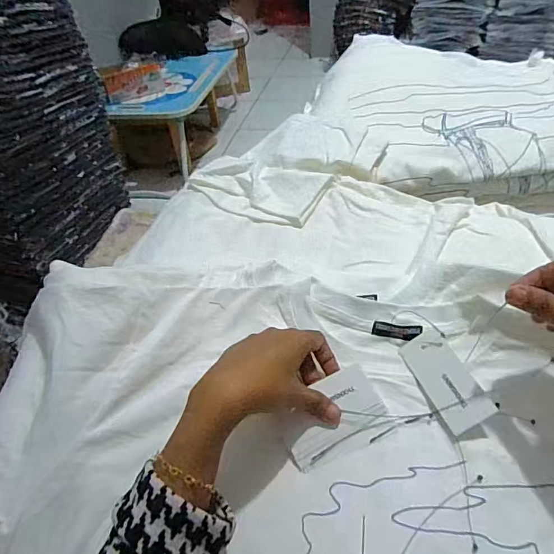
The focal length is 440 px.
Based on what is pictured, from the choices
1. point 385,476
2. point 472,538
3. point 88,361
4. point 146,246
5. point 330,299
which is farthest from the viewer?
point 146,246

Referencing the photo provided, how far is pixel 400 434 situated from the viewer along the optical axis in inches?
14.48

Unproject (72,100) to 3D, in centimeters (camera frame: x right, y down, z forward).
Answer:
(-43.7, -37.7, 93.8)

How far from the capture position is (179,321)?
0.434 meters

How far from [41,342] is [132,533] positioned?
0.204 metres

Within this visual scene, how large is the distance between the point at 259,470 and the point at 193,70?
140.7 centimetres

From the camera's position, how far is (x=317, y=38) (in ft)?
7.855

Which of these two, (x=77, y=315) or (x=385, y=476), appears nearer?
(x=385, y=476)

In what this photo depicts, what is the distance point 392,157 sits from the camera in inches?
23.43

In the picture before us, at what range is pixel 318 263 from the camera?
49.7 cm

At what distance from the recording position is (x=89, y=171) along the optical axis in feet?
3.262

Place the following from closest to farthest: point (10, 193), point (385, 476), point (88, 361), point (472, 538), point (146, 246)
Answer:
point (472, 538), point (385, 476), point (88, 361), point (146, 246), point (10, 193)

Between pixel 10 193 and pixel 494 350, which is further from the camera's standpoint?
pixel 10 193

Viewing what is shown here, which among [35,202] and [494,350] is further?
[35,202]

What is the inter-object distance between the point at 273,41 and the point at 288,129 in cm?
227.3

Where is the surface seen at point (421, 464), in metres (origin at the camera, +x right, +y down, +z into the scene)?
(0.115, 0.149, 0.349)

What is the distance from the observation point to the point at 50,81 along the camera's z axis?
2.918 ft

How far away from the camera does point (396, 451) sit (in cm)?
35.9

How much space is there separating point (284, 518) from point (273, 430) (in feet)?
0.222

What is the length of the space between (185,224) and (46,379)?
23.4 centimetres

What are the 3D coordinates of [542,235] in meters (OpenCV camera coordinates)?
(0.288, -0.045, 0.476)

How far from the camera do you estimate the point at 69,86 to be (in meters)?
0.930

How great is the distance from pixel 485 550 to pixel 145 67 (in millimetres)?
1452
